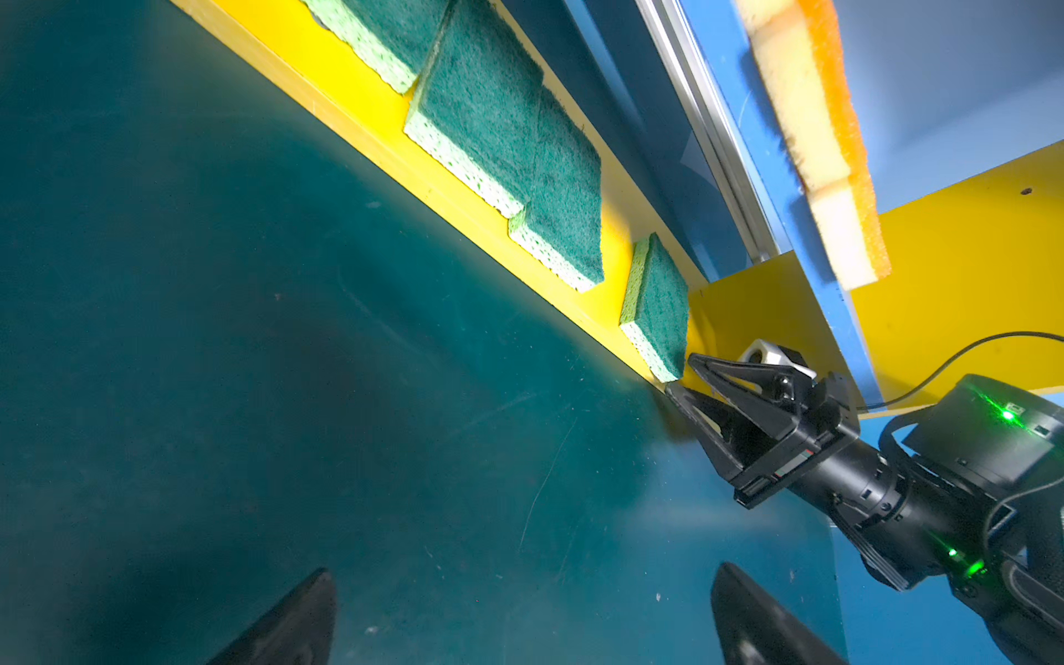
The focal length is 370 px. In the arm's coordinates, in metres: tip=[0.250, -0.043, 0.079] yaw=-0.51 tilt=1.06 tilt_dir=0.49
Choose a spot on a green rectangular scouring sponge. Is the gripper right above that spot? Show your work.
Green rectangular scouring sponge: pixel (556, 227)
Spot straight below the gripper: (387, 564)
Offset right in the image ~ 0.067 m
Offset up in the image ~ 0.166 m
Image right, in the arm's axes = (cos(yaw), sin(yaw)) = (cos(-0.51), sin(-0.51)) = (0.873, -0.488)
Image up, in the arm's axes = (-sin(yaw), cos(yaw)) = (0.488, 0.873)
Move = offset right * image right + offset up * image up = 0.067 * (0.873, -0.488) + 0.166 * (0.488, 0.873) = (0.139, 0.112) m
New position = tip + move = (0.250, -0.043) + (0.139, 0.112) = (0.389, 0.069) m
Length of the move = sqrt(0.139**2 + 0.112**2) = 0.179 m
Lined up (within 0.02 m)? 0.179 >= 0.02, so no
